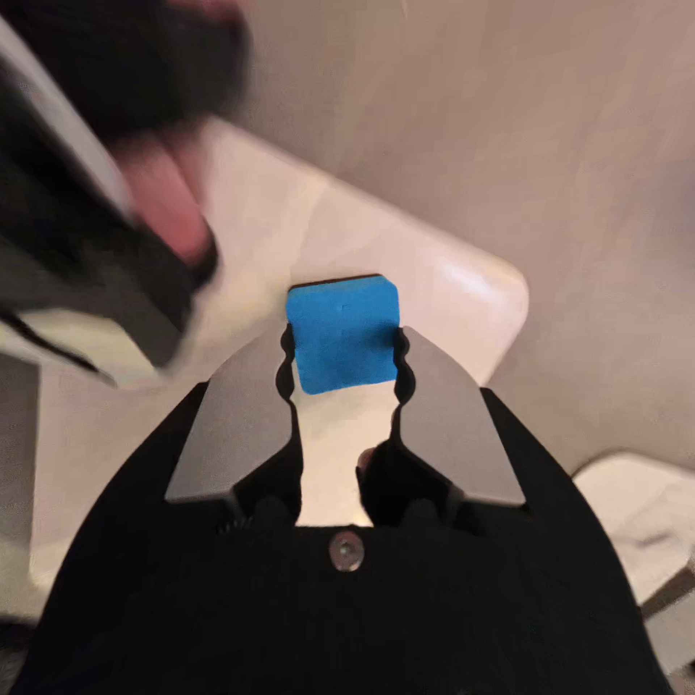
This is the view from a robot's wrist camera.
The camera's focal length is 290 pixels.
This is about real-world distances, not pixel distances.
The spot at 601,68 lies at a distance from the spot at 576,449 of about 213mm.
The spot at 670,315 lies at a distance from the spot at 491,285 of about 114mm.
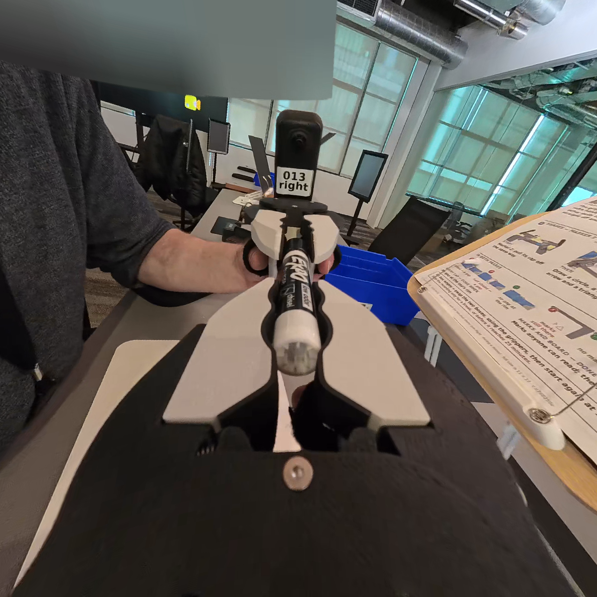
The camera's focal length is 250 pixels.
The spot at 177,185 lies at a distance from the spot at 44,315 of about 2056mm.
The spot at 220,131 lies at a distance from the spot at 225,423 of about 3375mm.
